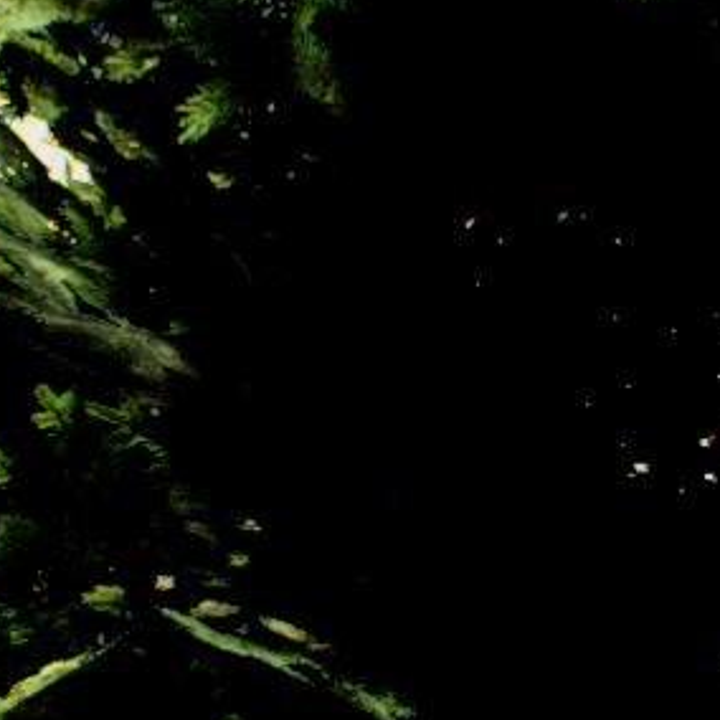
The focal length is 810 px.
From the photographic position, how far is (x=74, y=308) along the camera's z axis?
2490mm

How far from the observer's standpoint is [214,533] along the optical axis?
340 centimetres

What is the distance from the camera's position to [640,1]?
55.2 inches

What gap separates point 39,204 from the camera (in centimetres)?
301

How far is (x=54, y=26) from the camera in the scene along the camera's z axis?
96.4 inches

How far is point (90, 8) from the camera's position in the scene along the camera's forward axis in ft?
6.82

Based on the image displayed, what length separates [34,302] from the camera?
2.39 m

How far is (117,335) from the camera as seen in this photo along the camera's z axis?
2.48 metres
